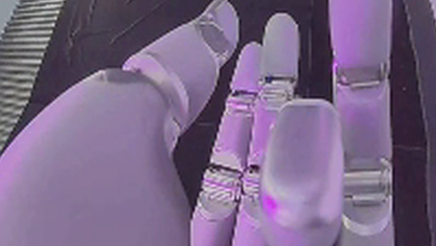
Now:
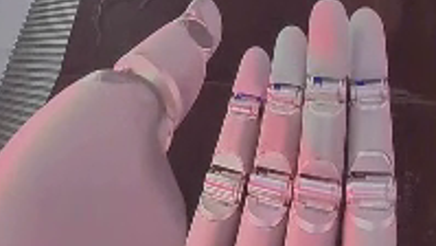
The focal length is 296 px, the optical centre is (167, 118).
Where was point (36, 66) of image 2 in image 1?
[4, 92]
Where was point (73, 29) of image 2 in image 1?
[44, 58]
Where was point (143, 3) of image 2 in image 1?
[113, 39]
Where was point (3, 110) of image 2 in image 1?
out of view
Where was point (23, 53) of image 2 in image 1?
out of view
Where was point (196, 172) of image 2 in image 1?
hidden
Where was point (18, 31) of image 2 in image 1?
out of view
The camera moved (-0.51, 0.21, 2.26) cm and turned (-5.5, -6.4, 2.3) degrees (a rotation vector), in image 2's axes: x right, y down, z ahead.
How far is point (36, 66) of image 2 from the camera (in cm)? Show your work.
Same point in image 1: (4, 92)
Lens distortion: too large to triangulate
Depth ≈ 127.3 cm
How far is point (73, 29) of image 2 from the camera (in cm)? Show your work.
Same point in image 1: (44, 58)
Lens distortion: too large to triangulate
Depth ≈ 124.3 cm
